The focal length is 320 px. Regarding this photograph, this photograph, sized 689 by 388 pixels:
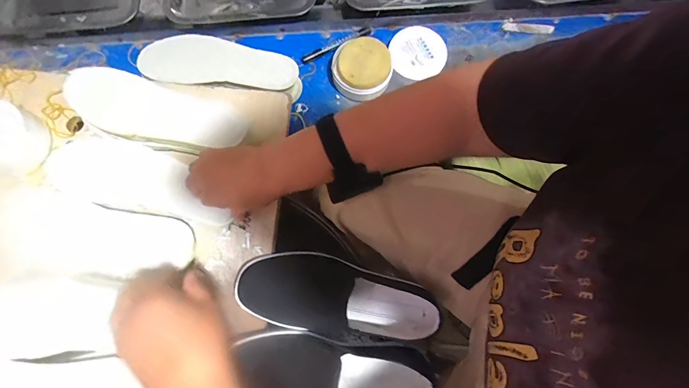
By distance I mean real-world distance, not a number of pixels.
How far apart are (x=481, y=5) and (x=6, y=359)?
0.843 metres

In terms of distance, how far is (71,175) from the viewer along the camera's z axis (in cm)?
44.9

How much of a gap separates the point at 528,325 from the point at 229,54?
56.0cm

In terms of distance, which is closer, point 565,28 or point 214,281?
point 214,281

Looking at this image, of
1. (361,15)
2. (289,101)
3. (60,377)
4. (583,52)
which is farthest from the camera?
(361,15)

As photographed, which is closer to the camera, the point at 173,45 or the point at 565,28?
the point at 173,45

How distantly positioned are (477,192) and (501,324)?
22.2cm

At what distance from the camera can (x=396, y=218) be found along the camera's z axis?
44.2cm

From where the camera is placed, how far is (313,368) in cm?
37.3

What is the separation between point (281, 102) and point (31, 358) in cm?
45.2

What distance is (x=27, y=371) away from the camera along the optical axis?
36.8cm

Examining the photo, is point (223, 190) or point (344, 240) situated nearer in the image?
point (223, 190)

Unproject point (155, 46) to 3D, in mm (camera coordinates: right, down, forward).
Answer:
(-314, -244, 530)

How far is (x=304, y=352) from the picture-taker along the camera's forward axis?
0.381 metres

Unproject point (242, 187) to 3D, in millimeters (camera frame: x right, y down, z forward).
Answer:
(-118, -7, 369)

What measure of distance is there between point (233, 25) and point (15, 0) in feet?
1.261

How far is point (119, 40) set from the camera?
23.81 inches

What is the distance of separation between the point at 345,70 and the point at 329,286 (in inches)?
13.86

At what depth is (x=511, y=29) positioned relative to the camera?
61.8 cm

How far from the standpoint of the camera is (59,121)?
0.495 meters

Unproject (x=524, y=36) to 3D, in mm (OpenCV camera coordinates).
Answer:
(347, -304, 616)

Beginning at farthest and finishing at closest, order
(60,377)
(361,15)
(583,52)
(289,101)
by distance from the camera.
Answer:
(361,15) > (289,101) > (60,377) > (583,52)

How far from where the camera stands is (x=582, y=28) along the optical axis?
24.53 inches
